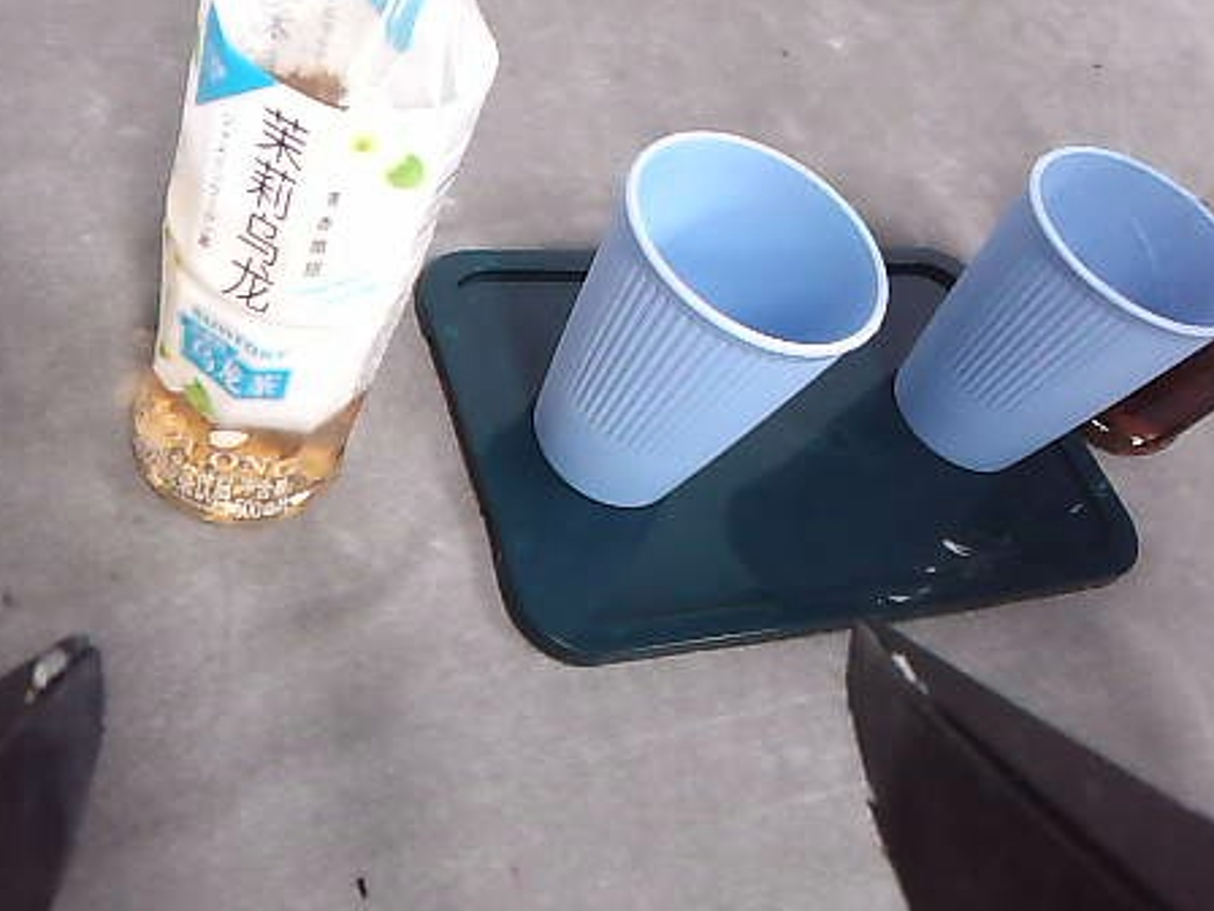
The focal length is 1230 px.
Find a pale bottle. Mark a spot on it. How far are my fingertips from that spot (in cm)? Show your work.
Where the fingertips would meet: at (487, 666), depth ~ 12.3 cm
Pale bottle: at (302, 180), depth ~ 25.3 cm
Forward = object depth - fingertip depth = 25.3 - 12.3 = 13.0 cm
Right of the fingertips ~ -3.7 cm
Down from the fingertips ~ -6.9 cm
Straight-line distance = sqrt(forward**2 + right**2 + down**2) = sqrt(13.0**2 + (-3.7)**2 + (-6.9)**2) = 15.2 cm
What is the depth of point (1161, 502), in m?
0.510
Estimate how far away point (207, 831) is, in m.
0.317
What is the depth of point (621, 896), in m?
0.341
